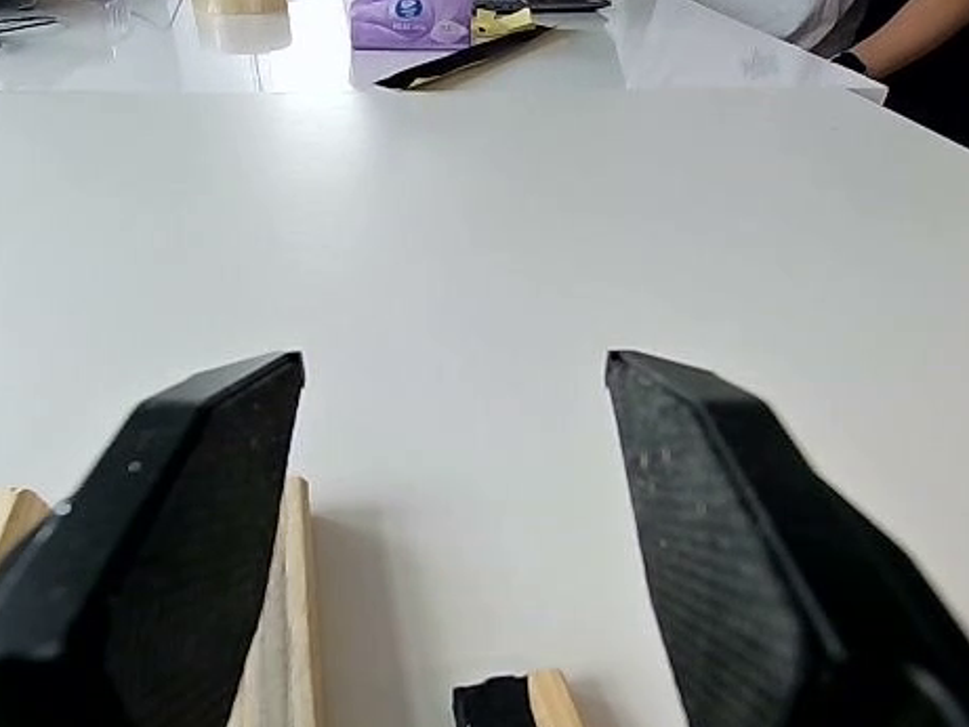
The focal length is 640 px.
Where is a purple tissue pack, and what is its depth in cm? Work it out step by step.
Location: (408, 3)
Endpoints: (345, 1), (471, 1)
Span in the image = 471 - 345 = 126 px
True span ~ 11.5 cm
Distance = focal length * true span / span in the image = 640 * 11.5 / 126 = 58.4 cm
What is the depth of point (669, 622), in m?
0.08
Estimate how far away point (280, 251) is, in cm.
29.4
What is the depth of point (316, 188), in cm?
34.9
